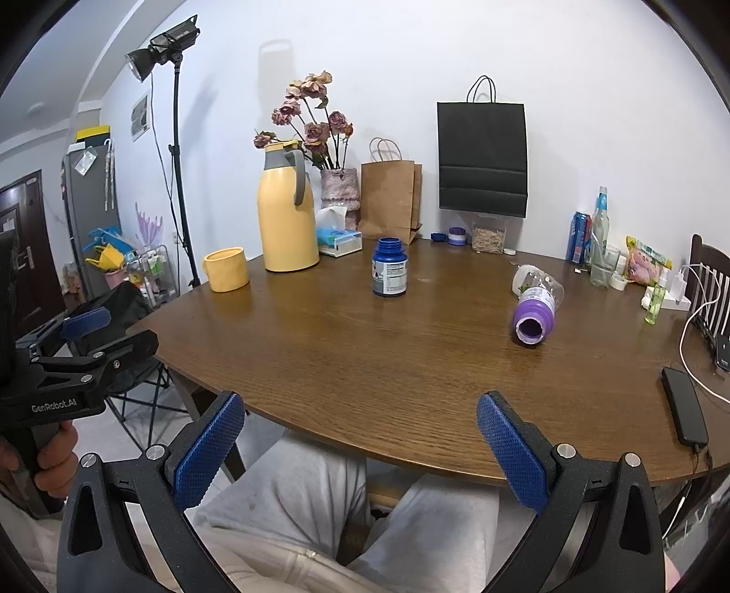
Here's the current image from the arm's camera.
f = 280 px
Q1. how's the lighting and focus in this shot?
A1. bright and mostly sharp, with wide-angle distortion

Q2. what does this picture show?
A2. someone sitting at a brown wooden table with various bottles, containers and bags on and around it, with gripper jaws in the foreground.

Q3. Estimate the camera's range to the yellow mug at x=225, y=269. [m] Round it. Number only.
A3. 0.54

Q4. How much distance lies between the blue jar at x=389, y=268 and pixel x=486, y=285, point to point? [m] Round it. Number only.
A4. 0.22

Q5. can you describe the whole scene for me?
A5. a brown wooden table stands by a white wall, with a yellow mug, a yellow jug, dried-looking flowers, a brown paper bag and several bottles on it. a black bag is up against the wall, and a lamp on a tall stand is off to the left. gripper jaws with blue pads are in the foreground, and a seated person's legs in light grey pants are below the table edge.

